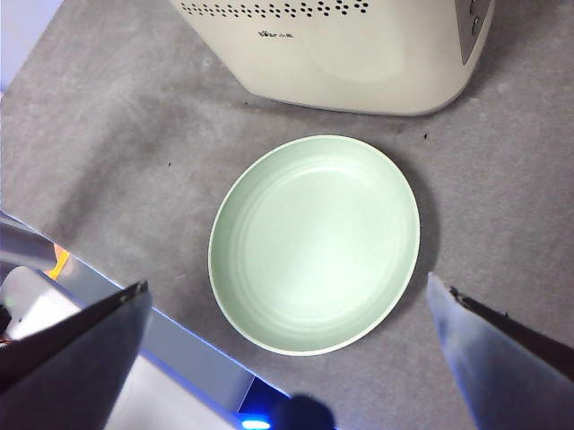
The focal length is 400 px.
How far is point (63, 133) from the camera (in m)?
0.626
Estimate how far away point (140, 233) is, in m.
0.480
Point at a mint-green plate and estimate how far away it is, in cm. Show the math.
Position in the image: (314, 241)
Edges: (263, 347), (364, 143)
Span in pixels = sqrt((364 - 263)^2 + (347 - 143)^2) = 228 px
Real span: about 20.0 cm
Depth = focal length * real span / span in pixels = 400 * 20.0 / 228 = 35.1 cm
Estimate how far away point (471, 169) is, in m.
0.340
